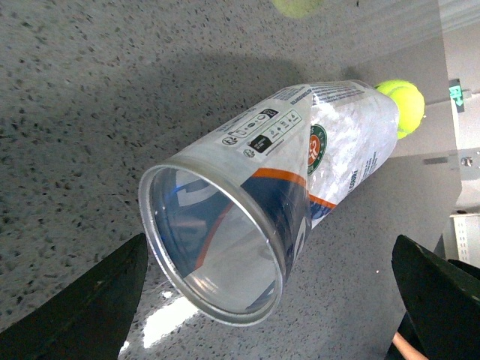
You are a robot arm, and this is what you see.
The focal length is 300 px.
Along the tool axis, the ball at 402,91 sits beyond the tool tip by 24 cm.
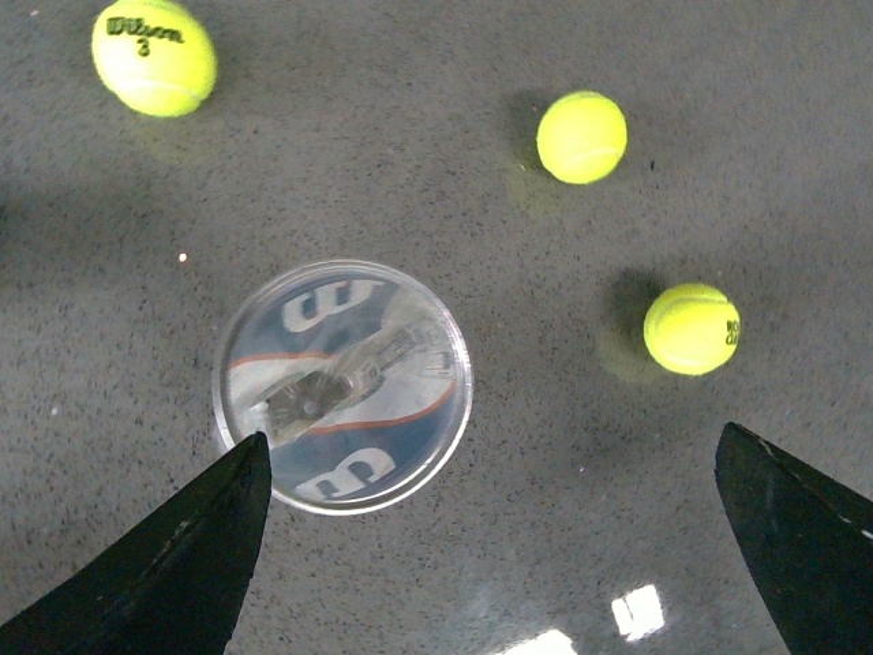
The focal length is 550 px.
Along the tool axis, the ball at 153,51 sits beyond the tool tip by 28 cm.
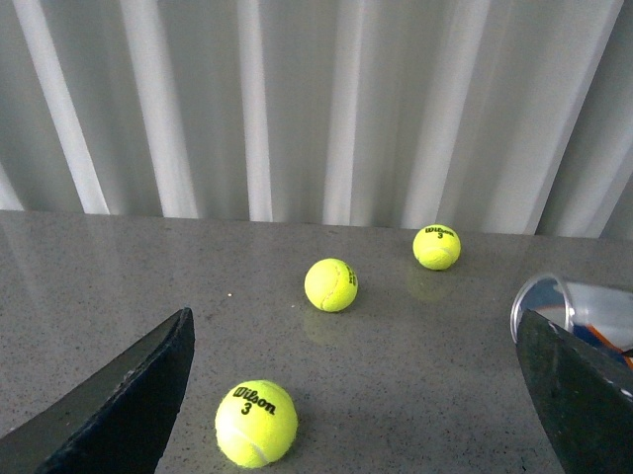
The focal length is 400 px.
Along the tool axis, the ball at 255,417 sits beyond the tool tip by 12 cm.
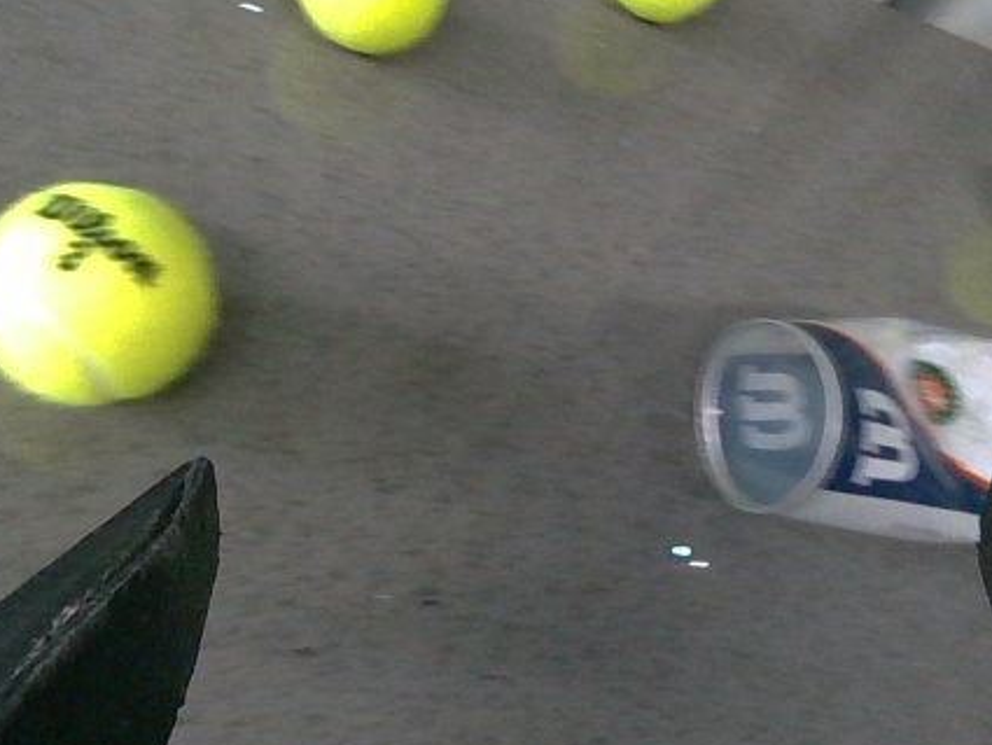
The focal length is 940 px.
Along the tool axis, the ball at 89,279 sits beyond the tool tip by 15 cm.
